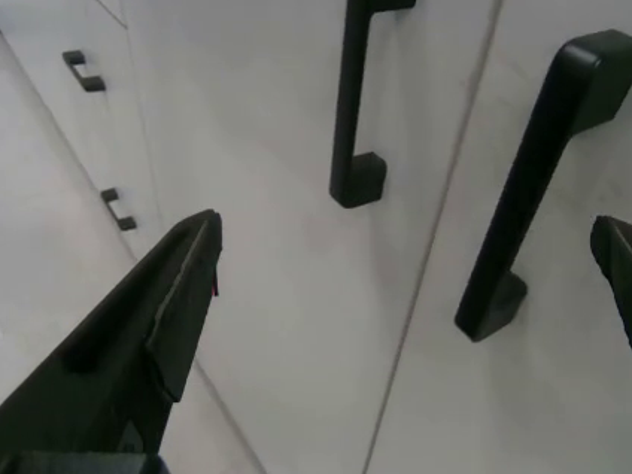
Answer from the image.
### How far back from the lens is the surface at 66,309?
0.909 m

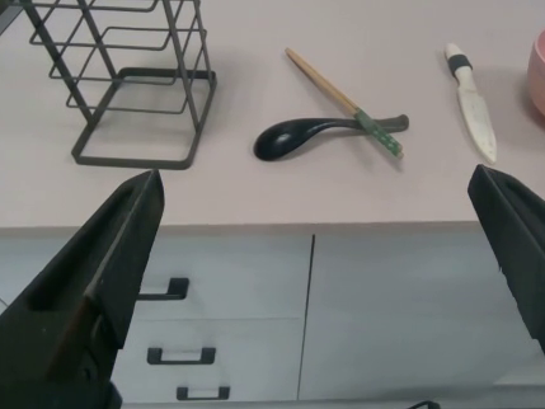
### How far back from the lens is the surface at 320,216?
0.356 m

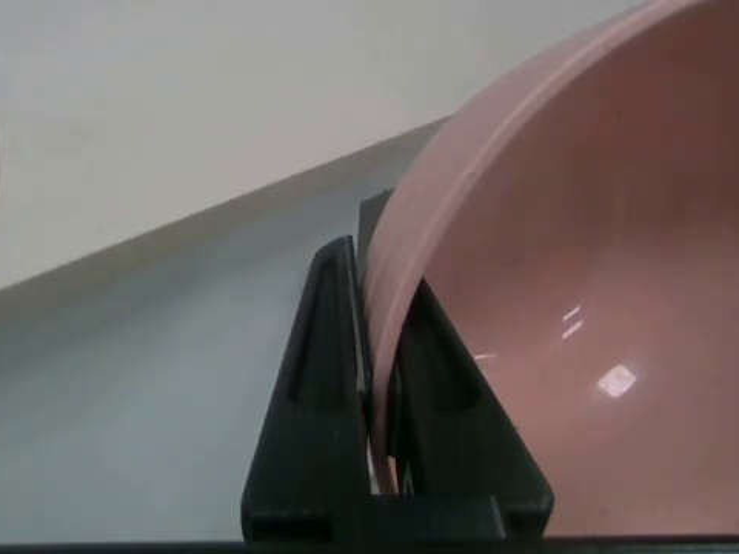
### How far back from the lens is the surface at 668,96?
0.126 m

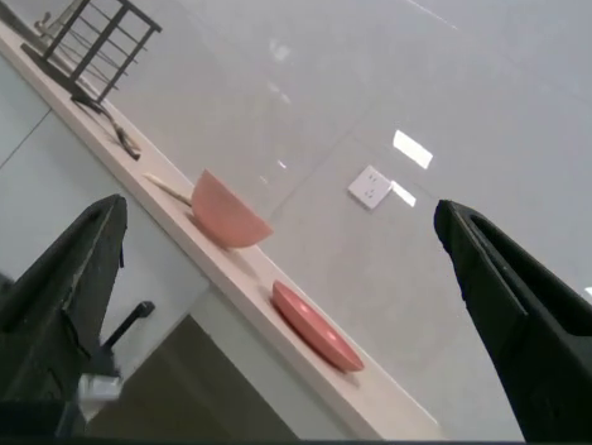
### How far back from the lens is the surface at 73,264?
0.090 m

